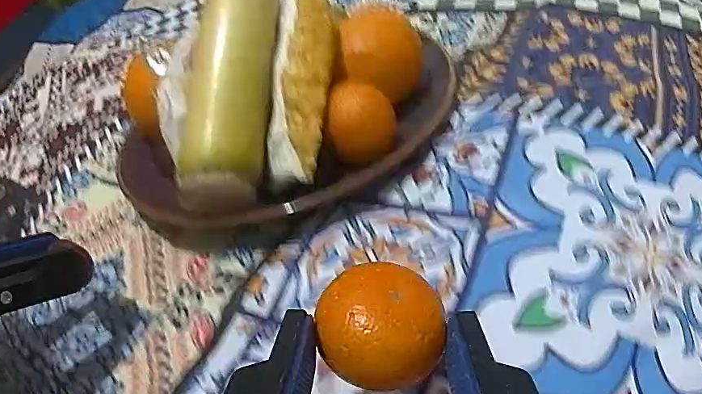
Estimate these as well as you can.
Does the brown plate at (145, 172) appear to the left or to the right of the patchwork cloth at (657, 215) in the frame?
left

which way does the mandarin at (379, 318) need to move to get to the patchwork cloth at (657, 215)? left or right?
right

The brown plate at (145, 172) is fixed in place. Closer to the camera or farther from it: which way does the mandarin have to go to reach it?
farther

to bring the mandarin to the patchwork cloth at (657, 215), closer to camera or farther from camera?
farther

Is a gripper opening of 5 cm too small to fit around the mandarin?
no

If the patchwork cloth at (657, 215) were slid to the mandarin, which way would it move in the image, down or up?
down

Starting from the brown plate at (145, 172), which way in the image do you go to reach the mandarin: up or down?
down

